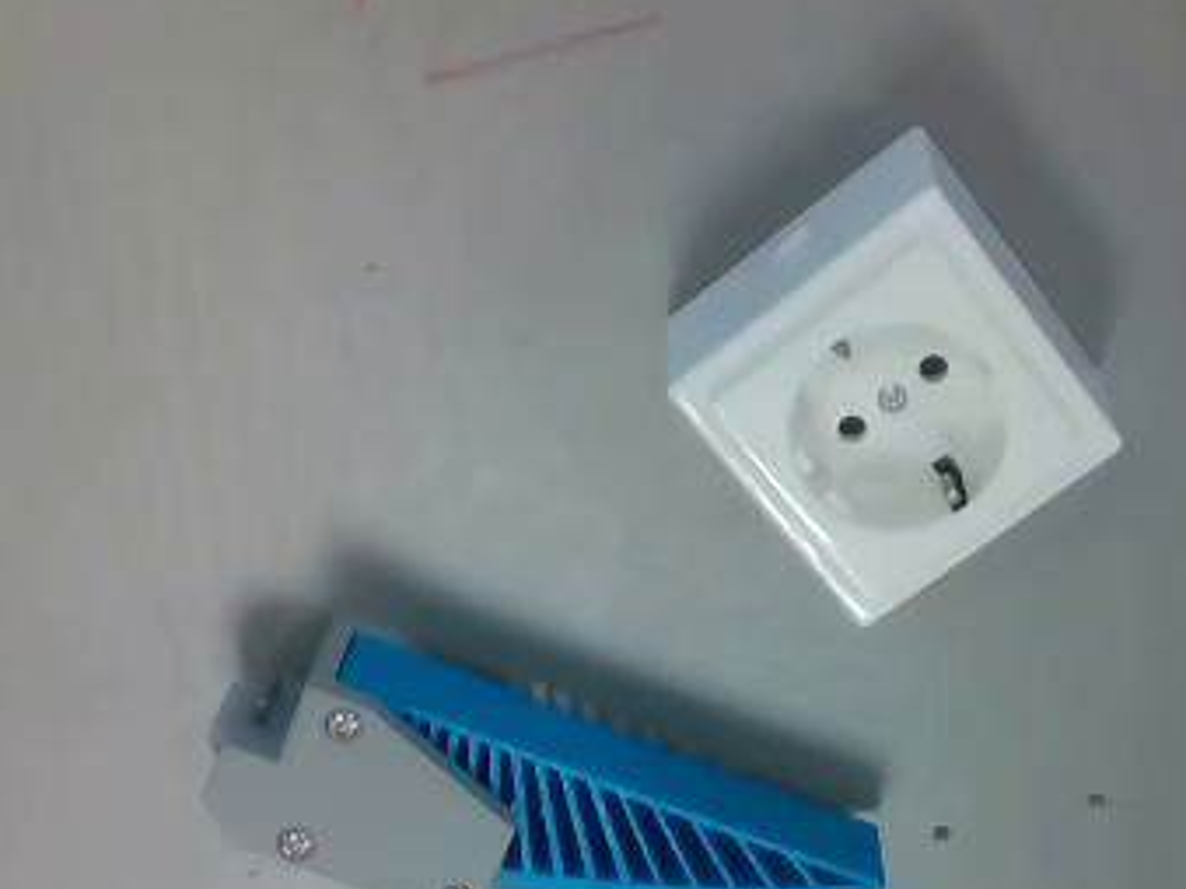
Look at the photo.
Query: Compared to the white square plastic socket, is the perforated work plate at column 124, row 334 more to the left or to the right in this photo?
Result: left
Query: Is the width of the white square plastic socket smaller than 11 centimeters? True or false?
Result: true
